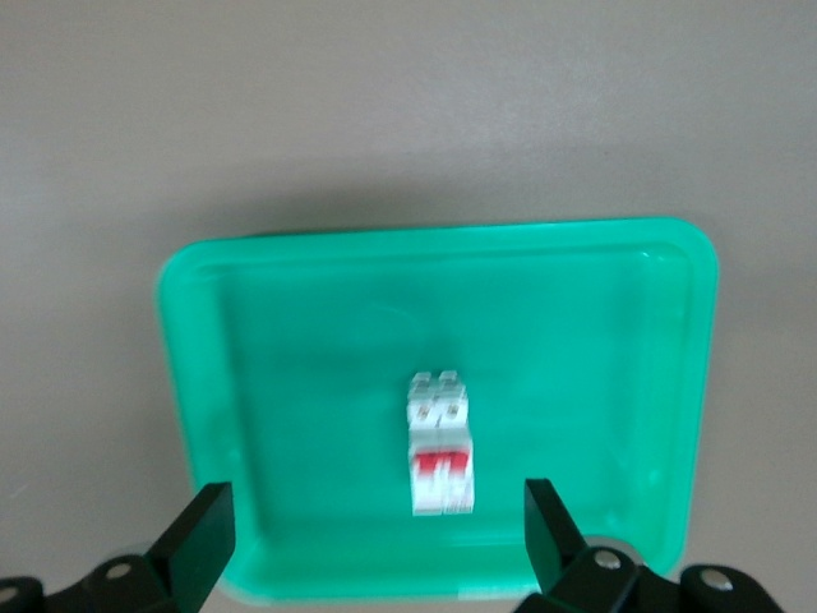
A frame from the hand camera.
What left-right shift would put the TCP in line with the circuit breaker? It's 0.029 meters right.
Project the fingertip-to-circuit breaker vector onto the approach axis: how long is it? Approx. 0.116 meters.
